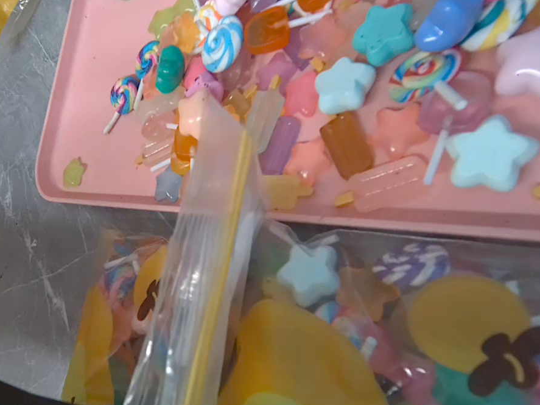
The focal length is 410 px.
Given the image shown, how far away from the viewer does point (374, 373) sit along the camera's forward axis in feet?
0.458

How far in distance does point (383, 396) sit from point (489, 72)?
0.115 m

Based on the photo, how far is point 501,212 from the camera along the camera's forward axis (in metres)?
0.163

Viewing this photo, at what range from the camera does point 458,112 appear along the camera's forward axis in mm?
171

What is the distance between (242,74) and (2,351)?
0.272 meters

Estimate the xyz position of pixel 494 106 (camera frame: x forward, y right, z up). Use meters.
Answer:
(0.175, 0.076, 0.031)

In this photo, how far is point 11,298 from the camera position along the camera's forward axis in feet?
0.968

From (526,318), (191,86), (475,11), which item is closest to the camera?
(526,318)

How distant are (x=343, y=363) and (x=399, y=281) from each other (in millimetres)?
33

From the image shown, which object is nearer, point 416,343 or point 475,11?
point 416,343

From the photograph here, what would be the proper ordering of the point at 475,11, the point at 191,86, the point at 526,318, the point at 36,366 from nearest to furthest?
1. the point at 526,318
2. the point at 475,11
3. the point at 191,86
4. the point at 36,366

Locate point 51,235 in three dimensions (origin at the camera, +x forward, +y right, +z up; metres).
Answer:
(0.288, -0.170, -0.023)

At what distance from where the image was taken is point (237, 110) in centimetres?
22.0

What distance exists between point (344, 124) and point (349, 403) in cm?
10.8

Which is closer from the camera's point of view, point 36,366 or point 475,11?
point 475,11

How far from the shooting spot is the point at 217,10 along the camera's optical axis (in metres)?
0.227

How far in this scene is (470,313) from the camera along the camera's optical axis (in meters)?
0.137

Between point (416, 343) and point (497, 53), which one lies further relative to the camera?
point (497, 53)

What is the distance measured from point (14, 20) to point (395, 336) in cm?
47.1

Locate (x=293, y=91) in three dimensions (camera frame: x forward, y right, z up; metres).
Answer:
(0.212, 0.008, 0.050)

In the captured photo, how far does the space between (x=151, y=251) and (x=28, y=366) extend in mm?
163

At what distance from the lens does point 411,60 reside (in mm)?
187

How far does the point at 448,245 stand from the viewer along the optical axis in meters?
0.161
